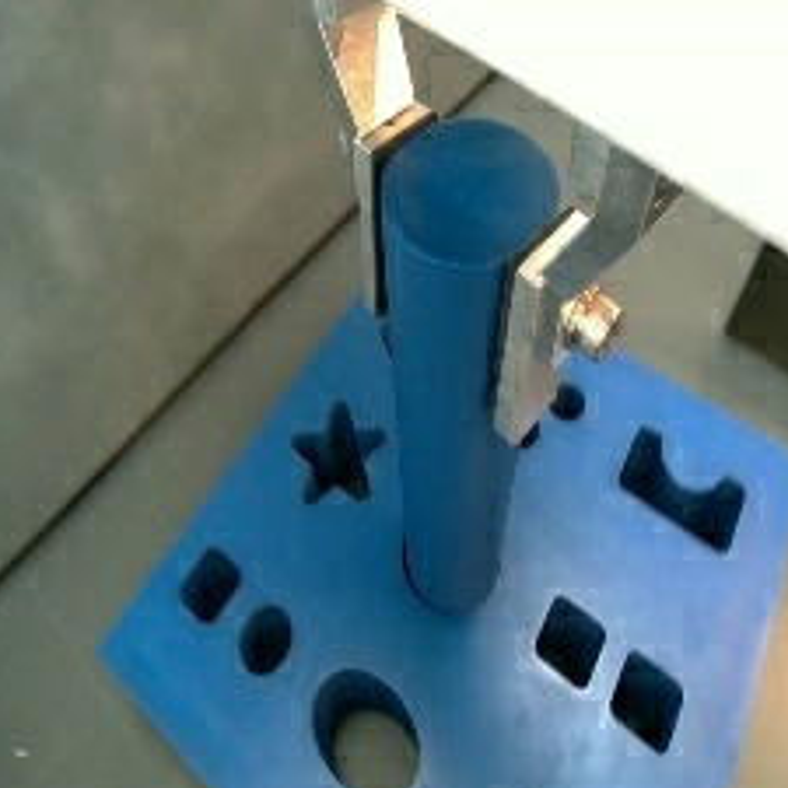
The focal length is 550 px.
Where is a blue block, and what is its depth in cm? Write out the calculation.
Location: (597, 705)
Endpoints: (172, 549), (752, 698)
Size in pixels = √((752 - 172)² + (698 - 549)²) = 599 px
Real size ≈ 24.2 cm
Depth = focal length · real size / size in pixels = 550 · 24.2 / 599 = 22.2 cm
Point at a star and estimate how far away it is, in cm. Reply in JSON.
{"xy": [334, 457], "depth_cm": 28.6}
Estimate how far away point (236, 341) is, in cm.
36.7
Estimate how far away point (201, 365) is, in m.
0.358
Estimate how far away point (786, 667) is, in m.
0.258
